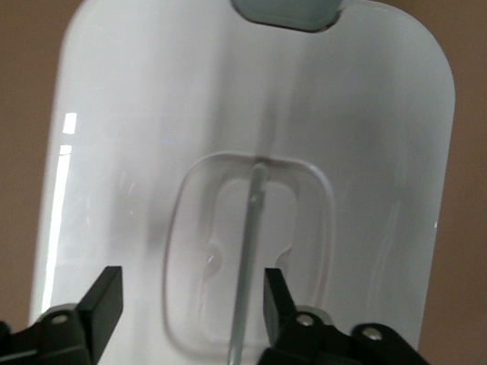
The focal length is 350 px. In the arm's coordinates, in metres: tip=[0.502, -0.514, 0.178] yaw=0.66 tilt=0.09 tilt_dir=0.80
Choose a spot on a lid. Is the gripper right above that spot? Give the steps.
Lid: pixel (167, 87)
Going straight down, the gripper lands at: (188, 206)
Gap right in the picture ≈ -0.013 m
Gap up in the picture ≈ 0.100 m
Picture right, in the arm's axes = (cos(yaw), sin(yaw)) = (cos(0.66), sin(0.66)) = (0.790, 0.613)
Picture up, in the arm's axes = (-sin(yaw), cos(yaw)) = (-0.613, 0.790)
Move = gap right × picture right + gap up × picture up = -0.013 × (0.790, 0.613) + 0.100 × (-0.613, 0.790) = (-0.072, 0.071) m
Target = tip + move = (0.502, -0.514) + (-0.072, 0.071) = (0.430, -0.443) m
Distance to move = √((-0.072)² + 0.071²) = 0.101 m
Lined up (within 0.02 m)? 0.101 ≥ 0.02, so no
